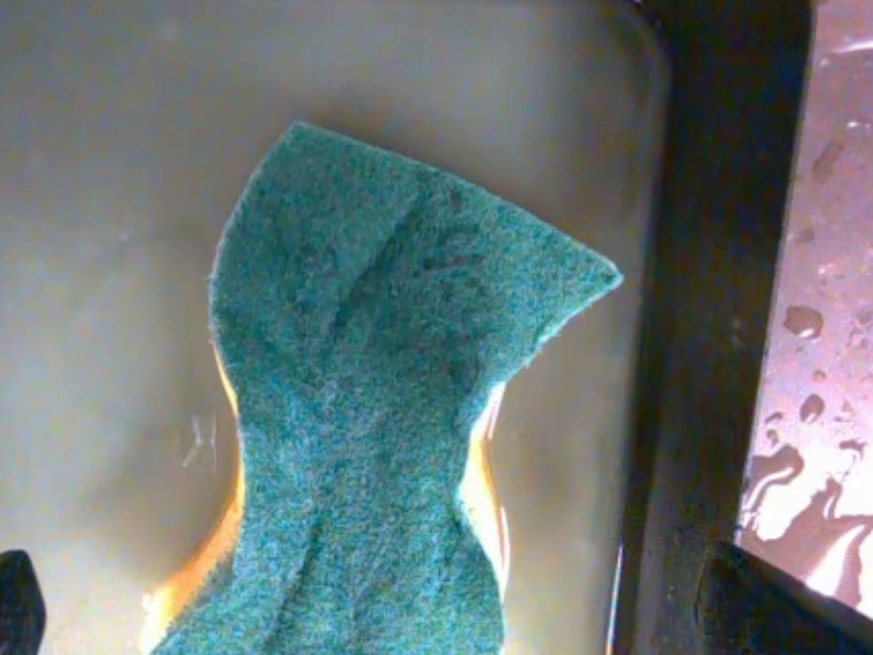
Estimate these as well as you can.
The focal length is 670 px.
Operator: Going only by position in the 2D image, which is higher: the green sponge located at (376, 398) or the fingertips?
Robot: the green sponge located at (376, 398)
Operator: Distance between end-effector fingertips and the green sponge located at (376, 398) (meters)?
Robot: 0.04
